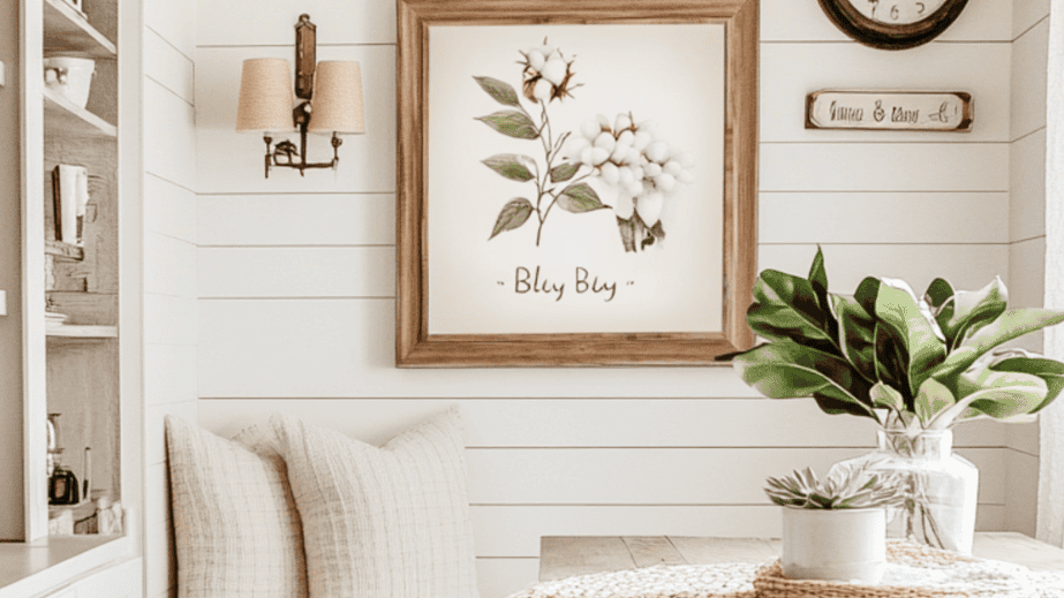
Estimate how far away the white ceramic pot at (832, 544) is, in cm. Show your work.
Edge pixels: (782, 544), (885, 544)
Physical size ~ 12.6 cm
Size in pixels = 885 - 782 = 103 px
Focal length ~ 1250 px
Distance = focal length * physical size / size in pixels = 1250 * 12.6 / 103 = 152.9 cm
